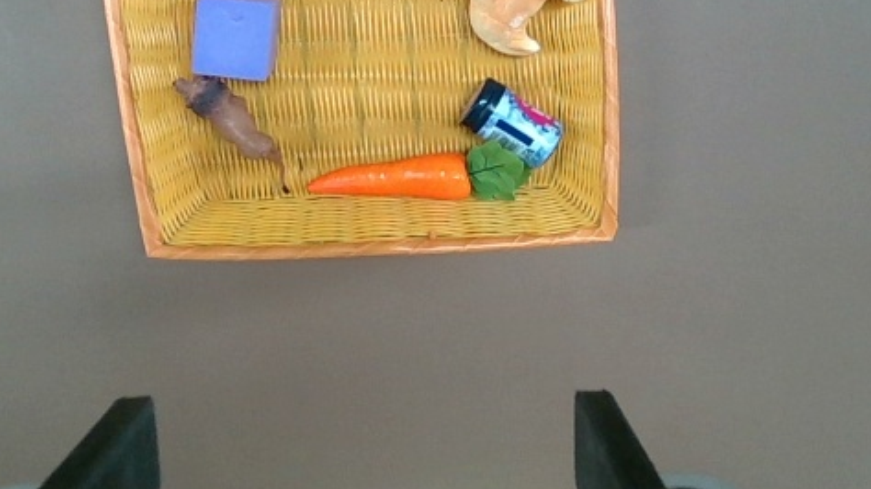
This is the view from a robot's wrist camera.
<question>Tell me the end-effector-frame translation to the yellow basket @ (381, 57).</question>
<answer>left: 1.4 cm; up: 8.1 cm; forward: 42.9 cm</answer>
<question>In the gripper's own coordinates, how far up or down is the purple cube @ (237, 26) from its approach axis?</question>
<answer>up: 10.5 cm</answer>
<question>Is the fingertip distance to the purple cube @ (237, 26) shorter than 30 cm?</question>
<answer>no</answer>
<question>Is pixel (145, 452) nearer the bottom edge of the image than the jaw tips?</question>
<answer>yes</answer>
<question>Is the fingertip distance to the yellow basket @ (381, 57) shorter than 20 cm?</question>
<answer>no</answer>
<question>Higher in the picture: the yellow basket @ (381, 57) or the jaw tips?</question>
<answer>the yellow basket @ (381, 57)</answer>
